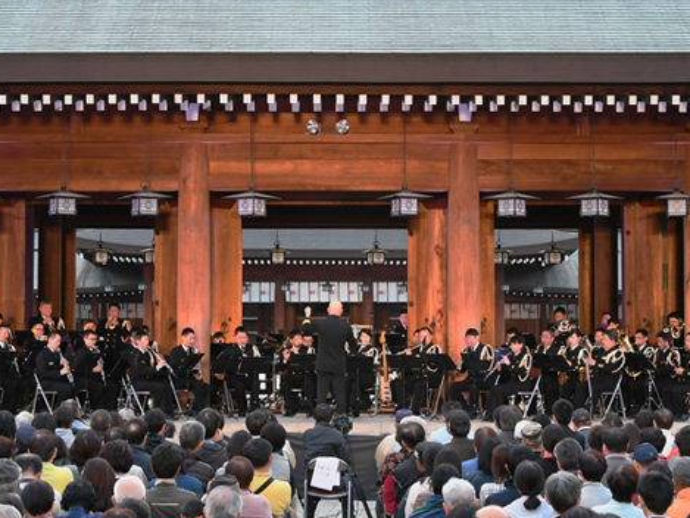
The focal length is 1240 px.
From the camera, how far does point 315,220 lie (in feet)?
90.6

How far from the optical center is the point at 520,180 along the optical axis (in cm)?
1880

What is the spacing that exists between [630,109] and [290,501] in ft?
35.1

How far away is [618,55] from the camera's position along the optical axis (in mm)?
17716

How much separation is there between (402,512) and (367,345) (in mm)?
9382

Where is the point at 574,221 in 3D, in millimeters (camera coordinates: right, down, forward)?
(4725, -774, 25670)

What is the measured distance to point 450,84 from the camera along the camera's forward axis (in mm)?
17880

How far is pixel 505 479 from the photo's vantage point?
29.1 ft

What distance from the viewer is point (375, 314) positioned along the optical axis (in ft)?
107

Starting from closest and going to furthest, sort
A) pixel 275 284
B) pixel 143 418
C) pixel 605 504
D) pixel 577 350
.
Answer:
1. pixel 605 504
2. pixel 143 418
3. pixel 577 350
4. pixel 275 284

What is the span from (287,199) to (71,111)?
3.62 meters

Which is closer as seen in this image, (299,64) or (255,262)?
(299,64)

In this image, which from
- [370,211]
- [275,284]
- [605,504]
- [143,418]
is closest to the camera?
[605,504]

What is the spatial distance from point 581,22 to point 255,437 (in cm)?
1166

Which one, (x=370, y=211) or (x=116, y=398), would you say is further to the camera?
(x=370, y=211)

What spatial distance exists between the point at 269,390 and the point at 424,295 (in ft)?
11.6

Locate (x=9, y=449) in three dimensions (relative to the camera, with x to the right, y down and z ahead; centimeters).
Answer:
(-247, 140, 918)

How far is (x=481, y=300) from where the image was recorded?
1988 centimetres

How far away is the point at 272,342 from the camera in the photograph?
75.0 feet

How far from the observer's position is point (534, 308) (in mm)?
33759

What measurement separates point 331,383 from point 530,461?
28.2 ft

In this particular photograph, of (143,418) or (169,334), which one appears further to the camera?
(169,334)

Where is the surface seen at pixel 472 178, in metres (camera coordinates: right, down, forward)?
(1.92, -1.20, 18.63)
